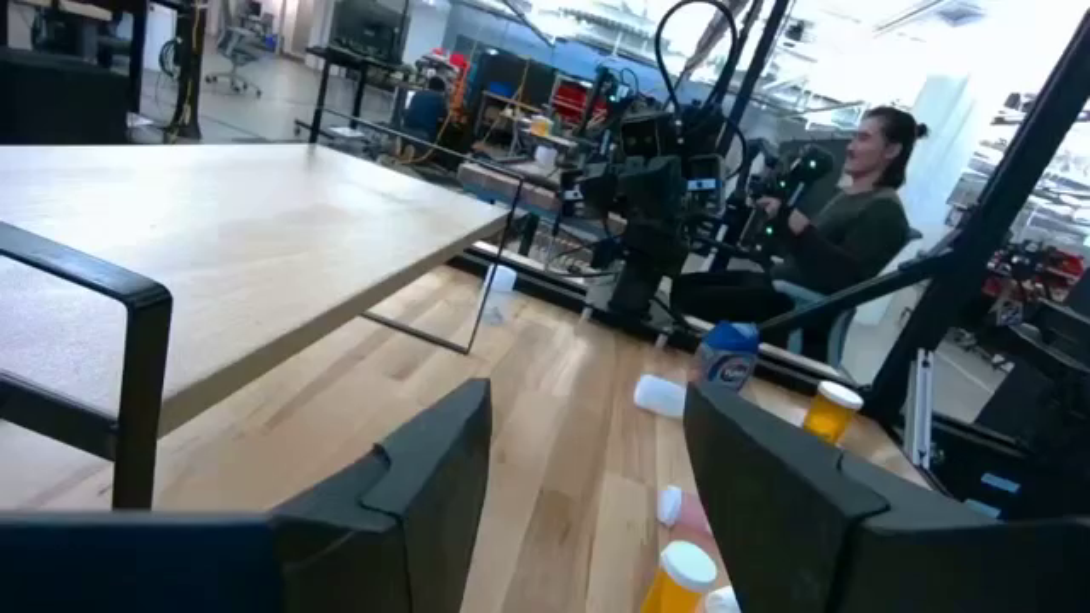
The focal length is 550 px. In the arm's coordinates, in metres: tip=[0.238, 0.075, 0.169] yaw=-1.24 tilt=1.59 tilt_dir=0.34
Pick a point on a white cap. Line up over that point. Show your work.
White cap: at (687, 562)
Where the gripper would land: (535, 573)
Offset right in the picture ≈ 0.099 m
Offset up in the picture ≈ 0.118 m
Picture right, in the arm's axes = (cos(yaw), sin(yaw)) = (cos(-1.24), sin(-1.24)) = (0.325, -0.946)
Picture up, in the arm's axes = (-sin(yaw), cos(yaw)) = (0.946, 0.325)
Move = offset right · picture right + offset up · picture up = 0.099 · (0.325, -0.946) + 0.118 · (0.946, 0.325) = (0.144, -0.055) m
Target = tip + move = (0.238, 0.075) + (0.144, -0.055) = (0.382, 0.020) m
Length of the move = √(0.144² + (-0.055)²) = 0.154 m
Lined up already (within 0.02 m)? 0.154 ≥ 0.02, so no
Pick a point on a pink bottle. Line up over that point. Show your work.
Pink bottle: at (678, 503)
Where the gripper would land: (535, 573)
Offset right in the picture ≈ 0.137 m
Offset up in the picture ≈ 0.230 m
Picture right, in the arm's axes = (cos(yaw), sin(yaw)) = (cos(-1.24), sin(-1.24)) = (0.325, -0.946)
Picture up, in the arm's axes = (-sin(yaw), cos(yaw)) = (0.946, 0.325)
Move = offset right · picture right + offset up · picture up = 0.137 · (0.325, -0.946) + 0.230 · (0.946, 0.325) = (0.262, -0.055) m
Target = tip + move = (0.238, 0.075) + (0.262, -0.055) = (0.500, 0.020) m
Length of the move = √(0.262² + (-0.055)²) = 0.268 m
Lined up already (within 0.02 m)? 0.268 ≥ 0.02, so no
